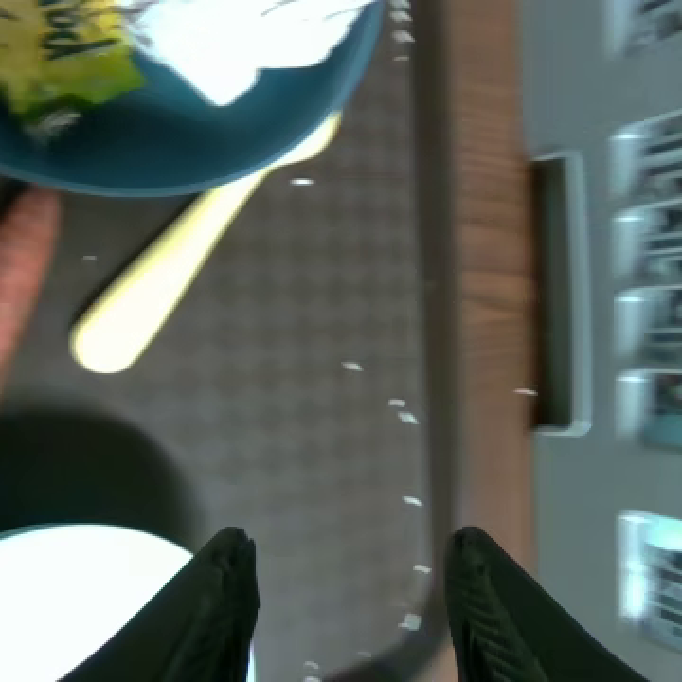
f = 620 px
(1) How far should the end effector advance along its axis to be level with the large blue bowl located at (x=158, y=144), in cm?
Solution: approx. 14.0 centimeters
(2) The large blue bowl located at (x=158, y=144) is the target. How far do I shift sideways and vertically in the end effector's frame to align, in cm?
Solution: 6.2 centimeters left; 4.1 centimeters up
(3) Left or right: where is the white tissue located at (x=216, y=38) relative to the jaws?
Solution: left
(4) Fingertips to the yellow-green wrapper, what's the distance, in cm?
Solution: approx. 18.4 centimeters
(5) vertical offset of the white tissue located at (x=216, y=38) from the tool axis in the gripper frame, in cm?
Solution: 7.3 centimeters up
